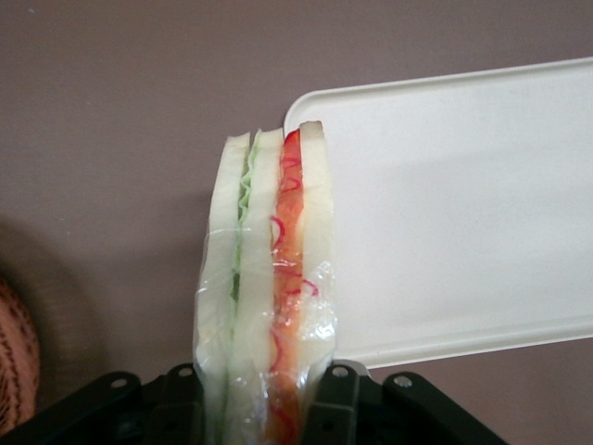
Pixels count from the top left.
Work out how much farther the point at (72, 154) lies from the camera than the point at (241, 362) does. Measure in inches. Digits only.
Answer:
9
Work out how much farther the point at (114, 264) lies from the camera than the point at (366, 411) does. Measure in inches. Digits only.
Answer:
9
what depth is the point at (158, 349) at
Measure in inches. Digits only.
Answer:
14
Along the viewing direction, how far away is the point at (326, 213), in inches? Digits only.
Answer:
5
Depth of the point at (234, 115) from the viewer, in inches? Digits only.
Answer:
13
